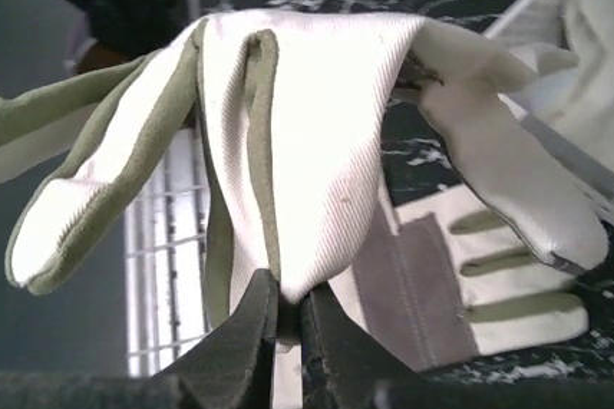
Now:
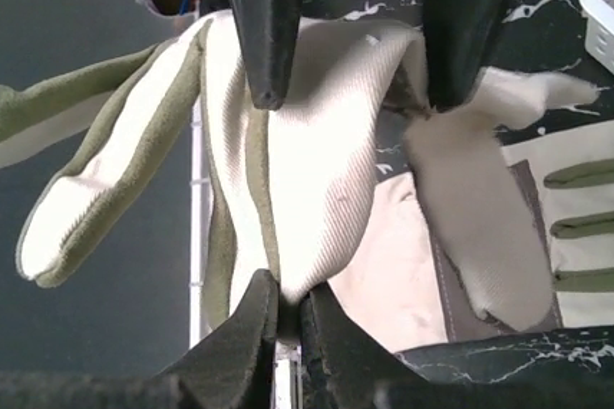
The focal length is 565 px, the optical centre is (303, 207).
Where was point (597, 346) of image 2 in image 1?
[509, 368]
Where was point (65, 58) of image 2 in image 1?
out of view
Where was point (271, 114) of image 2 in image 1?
moved
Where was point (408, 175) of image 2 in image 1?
hidden
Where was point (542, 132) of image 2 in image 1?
[443, 188]
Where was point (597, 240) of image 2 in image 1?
[498, 275]
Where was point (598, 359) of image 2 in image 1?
[514, 380]
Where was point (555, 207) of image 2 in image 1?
[461, 250]
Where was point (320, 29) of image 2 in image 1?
moved
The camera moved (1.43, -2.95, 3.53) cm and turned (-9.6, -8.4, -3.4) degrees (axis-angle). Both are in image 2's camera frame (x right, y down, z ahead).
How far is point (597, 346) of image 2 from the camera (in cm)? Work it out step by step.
Same point in image 1: (509, 368)
Lens distortion: small
Without the rotation = (509, 368) rotated by (9.6, 8.4, 3.4) degrees = (592, 291)
Disparity in y = 291 - 346 = -55 px
Pixels from centre = 291 - 207 = 84 px
Depth = (focal length * move down - pixels from centre * move ahead) / disparity = (565 * (-2.95) - 84 * 3.53) / (-55) = (-1666.75 - 296.52) / (-55) = -1963.27 / (-55) = 35.7 cm
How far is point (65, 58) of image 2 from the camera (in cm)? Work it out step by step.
Same point in image 1: out of view, so can't triangulate
Estimated depth: about 59.9 cm
